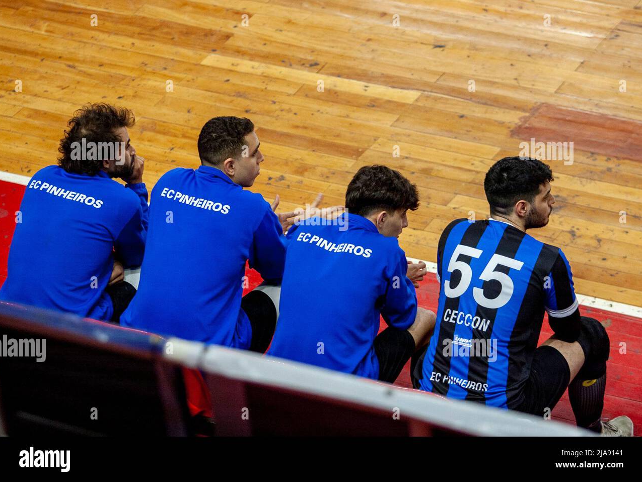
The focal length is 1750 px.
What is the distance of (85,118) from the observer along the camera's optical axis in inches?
325

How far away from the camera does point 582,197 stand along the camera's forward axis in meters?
12.0

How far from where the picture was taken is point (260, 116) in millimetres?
13781

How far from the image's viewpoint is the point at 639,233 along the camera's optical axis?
37.3 ft

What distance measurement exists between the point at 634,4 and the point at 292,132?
438cm

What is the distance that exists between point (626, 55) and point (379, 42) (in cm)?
216

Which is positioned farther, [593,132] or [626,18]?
[626,18]

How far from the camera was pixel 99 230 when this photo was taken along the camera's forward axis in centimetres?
773

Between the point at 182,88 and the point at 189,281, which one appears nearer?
the point at 189,281

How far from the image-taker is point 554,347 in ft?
24.4

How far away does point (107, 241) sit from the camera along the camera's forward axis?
25.7 feet

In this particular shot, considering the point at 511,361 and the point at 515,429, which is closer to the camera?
the point at 515,429

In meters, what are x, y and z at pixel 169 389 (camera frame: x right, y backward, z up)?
(-0.41, -4.72, -0.40)

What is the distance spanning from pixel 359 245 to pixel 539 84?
7418mm

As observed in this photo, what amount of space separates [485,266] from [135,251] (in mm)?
2108

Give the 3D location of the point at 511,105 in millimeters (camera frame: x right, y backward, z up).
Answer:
(1510, -13859, 1073)

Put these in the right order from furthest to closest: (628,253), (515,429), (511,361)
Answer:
1. (628,253)
2. (511,361)
3. (515,429)

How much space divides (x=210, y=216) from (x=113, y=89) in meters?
7.15

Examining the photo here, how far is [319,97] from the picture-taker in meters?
14.2

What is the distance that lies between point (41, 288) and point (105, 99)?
669cm

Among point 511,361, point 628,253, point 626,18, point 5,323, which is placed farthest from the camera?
point 626,18

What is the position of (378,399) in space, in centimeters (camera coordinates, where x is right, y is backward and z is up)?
(13, -404, -37)

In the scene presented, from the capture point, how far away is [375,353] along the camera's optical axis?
25.0 feet
